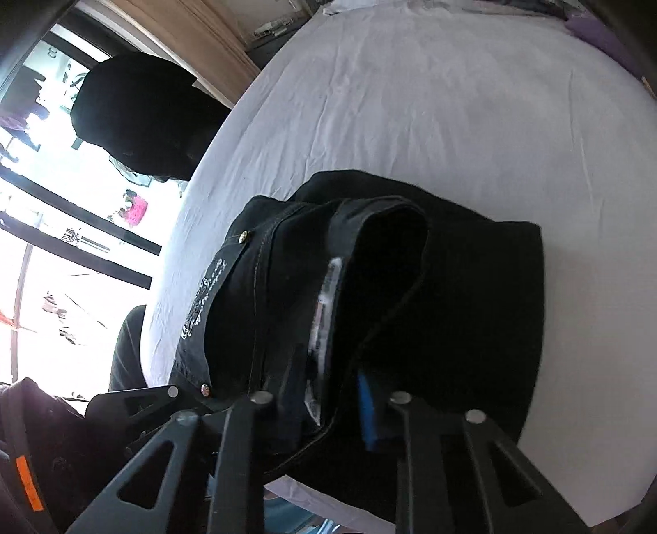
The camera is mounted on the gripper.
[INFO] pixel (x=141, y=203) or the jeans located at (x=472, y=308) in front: The jeans located at (x=472, y=308)
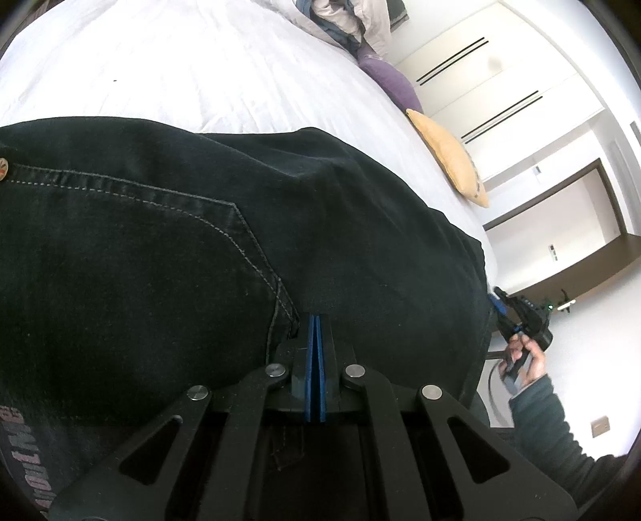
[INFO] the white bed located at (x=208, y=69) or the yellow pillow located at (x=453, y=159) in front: The white bed
